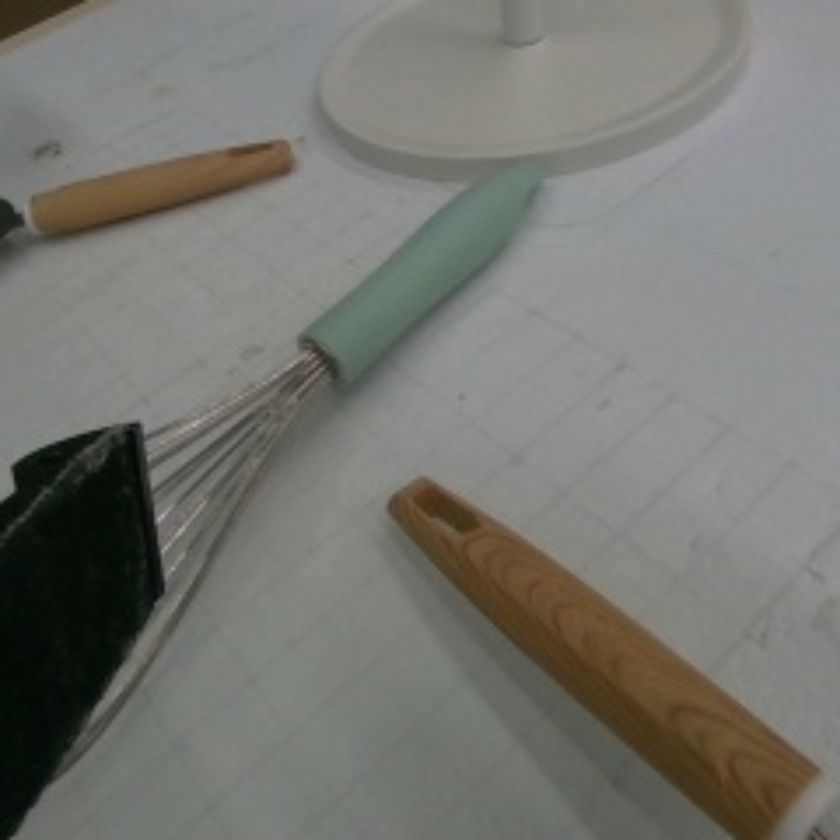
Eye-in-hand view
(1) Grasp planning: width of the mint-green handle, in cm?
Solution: 2.4 cm
